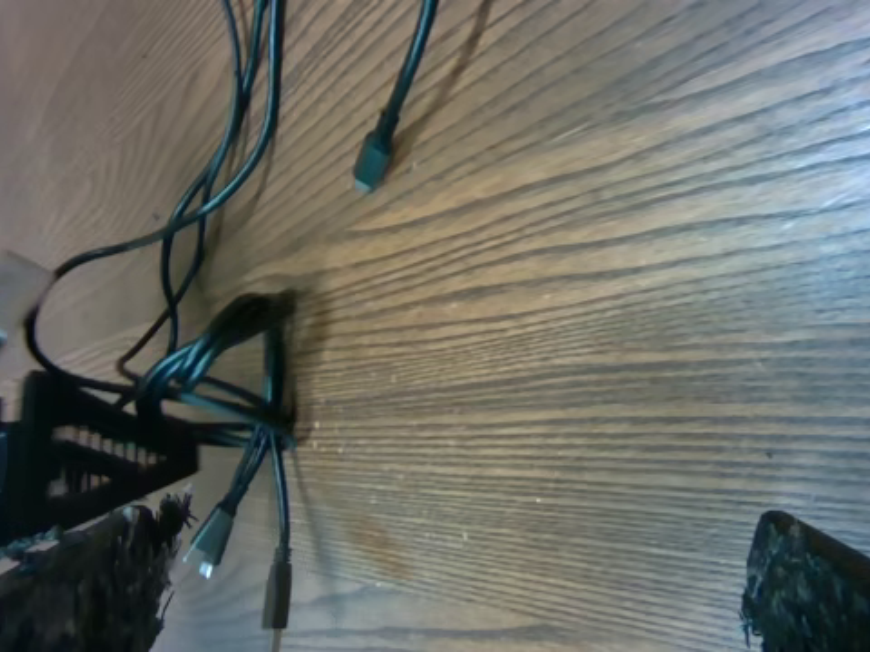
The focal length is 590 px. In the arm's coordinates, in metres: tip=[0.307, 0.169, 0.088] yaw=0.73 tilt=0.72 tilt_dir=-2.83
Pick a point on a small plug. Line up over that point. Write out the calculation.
Small plug: pixel (372, 163)
Spot straight below the gripper: (682, 403)
Error right in the image ≈ -0.126 m
Error up in the image ≈ 0.075 m
Image right, in the arm's axes = (cos(yaw), sin(yaw)) = (cos(0.73), sin(0.73)) = (0.745, 0.667)
Image up, in the arm's axes = (-sin(yaw), cos(yaw)) = (-0.667, 0.745)
Move = error right · image right + error up · image up = -0.126 · (0.745, 0.667) + 0.075 · (-0.667, 0.745) = (-0.144, -0.028) m
New position = tip + move = (0.307, 0.169) + (-0.144, -0.028) = (0.163, 0.141) m
Distance to move = √((-0.144)² + (-0.028)²) = 0.147 m
Already lined up (within 0.02 m)? 0.147 ≥ 0.02, so no
